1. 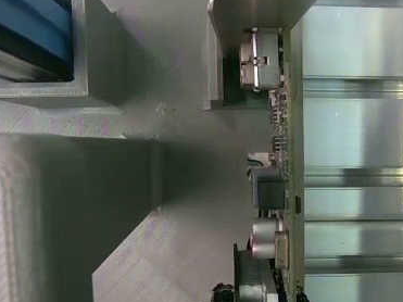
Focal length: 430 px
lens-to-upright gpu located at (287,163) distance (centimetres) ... 11
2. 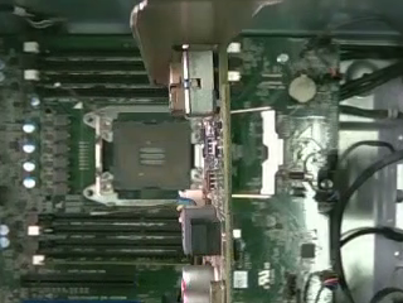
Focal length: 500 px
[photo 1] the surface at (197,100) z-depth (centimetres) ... 18
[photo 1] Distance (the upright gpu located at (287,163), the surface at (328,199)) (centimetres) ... 8
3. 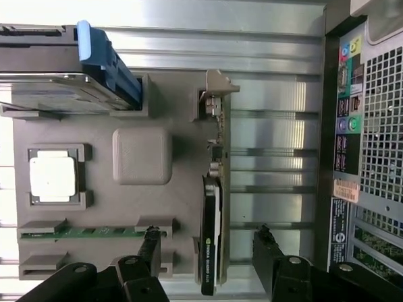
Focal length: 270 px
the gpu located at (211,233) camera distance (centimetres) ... 20
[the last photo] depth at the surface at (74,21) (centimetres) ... 27
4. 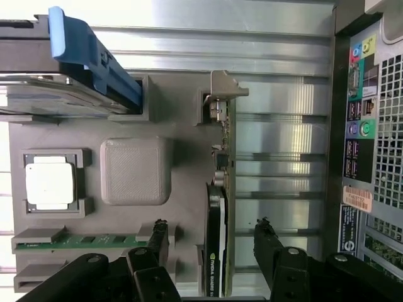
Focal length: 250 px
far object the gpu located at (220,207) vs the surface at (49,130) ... surface at (49,130)
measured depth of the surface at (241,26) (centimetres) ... 24
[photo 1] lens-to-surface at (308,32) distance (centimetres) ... 19
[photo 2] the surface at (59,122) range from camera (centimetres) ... 37
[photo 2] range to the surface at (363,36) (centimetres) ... 39
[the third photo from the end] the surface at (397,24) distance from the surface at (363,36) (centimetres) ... 3
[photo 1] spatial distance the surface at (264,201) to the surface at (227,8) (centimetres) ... 6
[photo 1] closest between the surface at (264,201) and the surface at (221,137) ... surface at (264,201)
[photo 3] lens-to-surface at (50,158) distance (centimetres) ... 25
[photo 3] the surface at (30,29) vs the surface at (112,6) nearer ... surface at (30,29)
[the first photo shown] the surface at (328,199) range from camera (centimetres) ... 19
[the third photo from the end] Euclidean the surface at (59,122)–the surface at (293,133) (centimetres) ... 18
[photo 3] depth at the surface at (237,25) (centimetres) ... 27
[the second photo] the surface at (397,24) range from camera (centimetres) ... 37
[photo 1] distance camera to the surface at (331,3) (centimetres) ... 18
